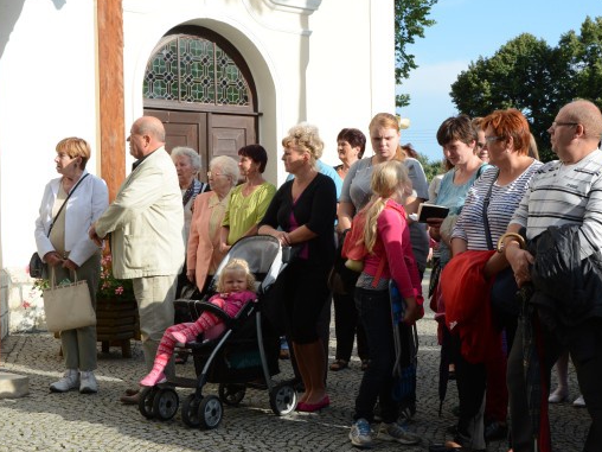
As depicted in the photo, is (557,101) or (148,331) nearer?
(148,331)

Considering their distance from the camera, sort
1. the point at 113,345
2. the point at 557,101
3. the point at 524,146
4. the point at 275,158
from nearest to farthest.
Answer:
the point at 524,146 → the point at 113,345 → the point at 275,158 → the point at 557,101

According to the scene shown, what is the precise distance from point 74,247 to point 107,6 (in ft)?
15.0

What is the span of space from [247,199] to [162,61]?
5836 mm

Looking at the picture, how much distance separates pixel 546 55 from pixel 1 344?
173 feet

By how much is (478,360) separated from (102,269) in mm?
4940

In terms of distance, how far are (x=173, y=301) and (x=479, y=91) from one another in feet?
177

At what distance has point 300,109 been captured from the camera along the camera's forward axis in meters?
14.8

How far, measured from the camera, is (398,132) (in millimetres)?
7404

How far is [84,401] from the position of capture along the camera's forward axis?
7.56 meters

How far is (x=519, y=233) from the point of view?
5.37 metres

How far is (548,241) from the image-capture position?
4883 mm

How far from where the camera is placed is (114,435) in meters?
6.42

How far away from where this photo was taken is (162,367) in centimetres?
669

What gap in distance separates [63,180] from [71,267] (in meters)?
0.79

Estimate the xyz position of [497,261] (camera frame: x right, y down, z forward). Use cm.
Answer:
(105, 19, 541)

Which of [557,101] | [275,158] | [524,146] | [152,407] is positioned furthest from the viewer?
[557,101]

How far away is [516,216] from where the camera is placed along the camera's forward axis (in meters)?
5.41

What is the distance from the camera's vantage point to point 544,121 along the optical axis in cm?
5880

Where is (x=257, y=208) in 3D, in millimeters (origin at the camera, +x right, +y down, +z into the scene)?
(-352, -145, 8296)

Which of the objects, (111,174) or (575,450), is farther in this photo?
(111,174)

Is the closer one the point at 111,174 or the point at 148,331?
the point at 148,331

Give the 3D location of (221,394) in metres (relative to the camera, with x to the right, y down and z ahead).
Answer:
(-0.58, 1.21, 7.36)
